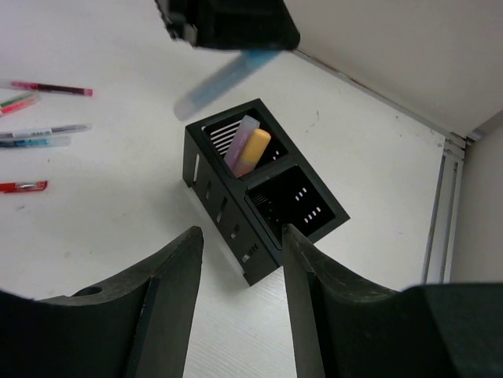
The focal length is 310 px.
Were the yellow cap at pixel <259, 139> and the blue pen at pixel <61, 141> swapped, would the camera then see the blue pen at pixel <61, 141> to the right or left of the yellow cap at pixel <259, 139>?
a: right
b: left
a: right
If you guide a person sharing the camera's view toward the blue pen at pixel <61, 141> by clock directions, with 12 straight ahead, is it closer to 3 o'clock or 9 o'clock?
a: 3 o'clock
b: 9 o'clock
b: 9 o'clock
